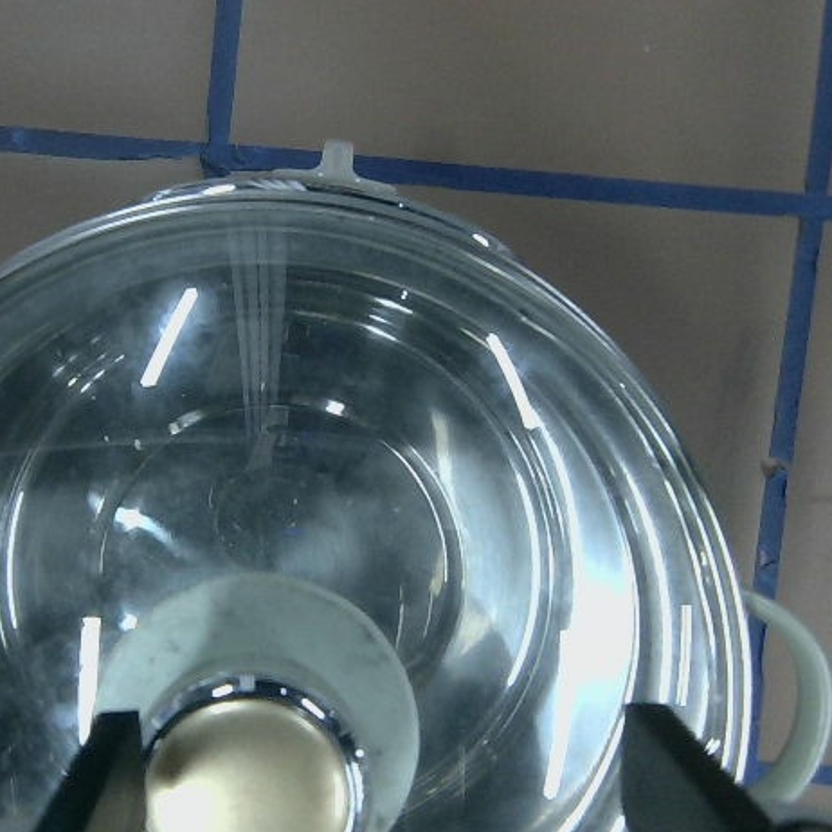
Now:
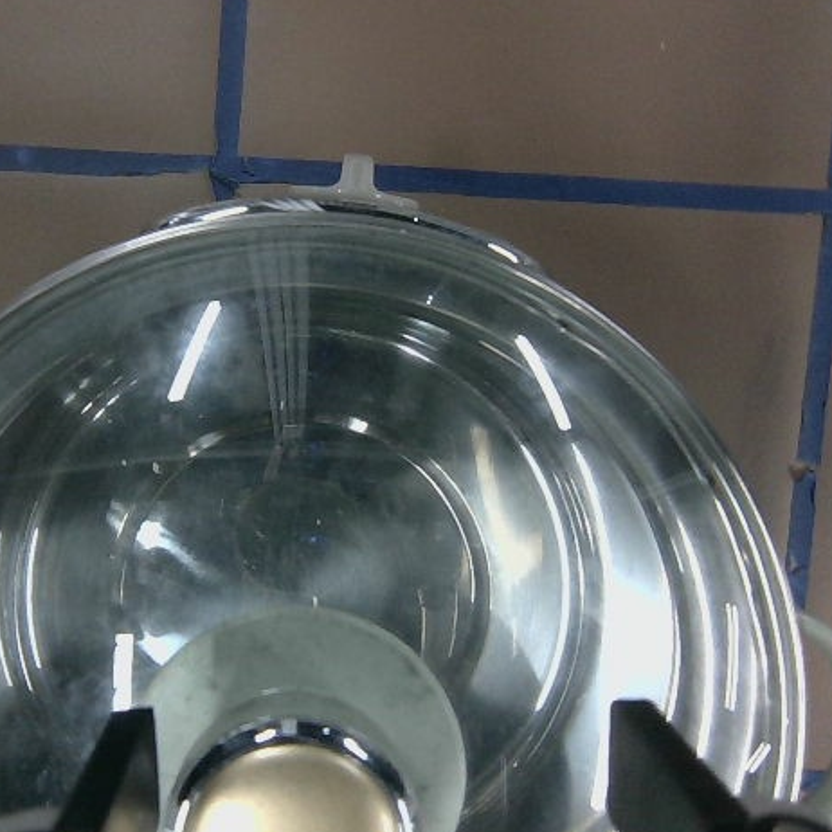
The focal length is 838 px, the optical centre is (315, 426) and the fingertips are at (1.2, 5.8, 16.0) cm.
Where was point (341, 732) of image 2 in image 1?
[298, 692]
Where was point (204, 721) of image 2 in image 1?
[165, 681]
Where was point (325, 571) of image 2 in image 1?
[300, 550]
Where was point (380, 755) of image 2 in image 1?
[336, 716]
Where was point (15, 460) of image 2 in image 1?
out of view
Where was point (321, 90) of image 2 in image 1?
[312, 82]
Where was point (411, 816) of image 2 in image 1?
[362, 775]
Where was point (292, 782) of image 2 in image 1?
[247, 735]
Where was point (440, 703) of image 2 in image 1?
[396, 670]
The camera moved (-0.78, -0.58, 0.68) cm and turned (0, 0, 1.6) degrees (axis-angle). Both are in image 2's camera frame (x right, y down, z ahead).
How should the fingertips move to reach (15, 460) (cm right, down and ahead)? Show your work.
Same point in image 1: out of view, so can't triangulate
Estimated depth: about 21.9 cm
Right of the camera = (x - centre x) * depth / focal length = (15 - 315) * 21.9 / 838 = -7.8 cm
Down from the camera = (y - centre y) * depth / focal length = (460 - 426) * 21.9 / 838 = 0.9 cm
From the fingertips = (right, down, depth) - fingertips = (-7.8, 0.9, 21.9) - (1.2, 5.8, 16.0) = (-9.0, -4.9, 5.9) cm
If I closed now, would that point be between the fingertips? no
